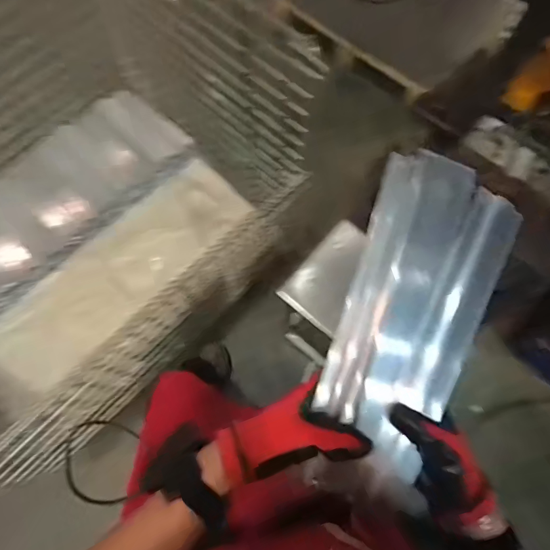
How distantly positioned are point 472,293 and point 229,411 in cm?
52.9

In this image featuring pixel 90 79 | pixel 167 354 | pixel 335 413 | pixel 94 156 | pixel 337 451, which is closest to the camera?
pixel 337 451

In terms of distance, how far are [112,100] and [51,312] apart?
71.9cm

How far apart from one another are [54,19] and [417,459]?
1.316 metres

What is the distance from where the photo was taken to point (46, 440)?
83.7 centimetres

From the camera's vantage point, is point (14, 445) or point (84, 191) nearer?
point (14, 445)

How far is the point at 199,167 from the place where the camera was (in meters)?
1.372

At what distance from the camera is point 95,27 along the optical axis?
43.39 inches

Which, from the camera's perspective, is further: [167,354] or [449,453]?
[167,354]

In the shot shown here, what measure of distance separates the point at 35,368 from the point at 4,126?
2.406 feet

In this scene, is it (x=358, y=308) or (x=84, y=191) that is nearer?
(x=358, y=308)

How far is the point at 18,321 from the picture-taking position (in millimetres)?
1215

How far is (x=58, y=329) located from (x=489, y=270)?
127.2cm

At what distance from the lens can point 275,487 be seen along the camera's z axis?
1.253 feet

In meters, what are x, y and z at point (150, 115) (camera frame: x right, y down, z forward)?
(-0.424, -0.543, 1.327)

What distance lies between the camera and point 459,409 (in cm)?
112.6

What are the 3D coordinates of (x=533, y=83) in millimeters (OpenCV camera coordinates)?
(330, -245, 498)

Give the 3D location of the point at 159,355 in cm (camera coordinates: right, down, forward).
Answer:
(-30.1, 21.0, 101.5)

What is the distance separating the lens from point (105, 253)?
4.293ft

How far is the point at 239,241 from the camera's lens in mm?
961

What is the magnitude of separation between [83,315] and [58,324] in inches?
3.11

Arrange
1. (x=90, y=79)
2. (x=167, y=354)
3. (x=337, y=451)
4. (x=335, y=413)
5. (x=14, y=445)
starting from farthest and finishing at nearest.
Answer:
(x=90, y=79) → (x=167, y=354) → (x=14, y=445) → (x=335, y=413) → (x=337, y=451)

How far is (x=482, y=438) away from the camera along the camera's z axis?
111.9cm
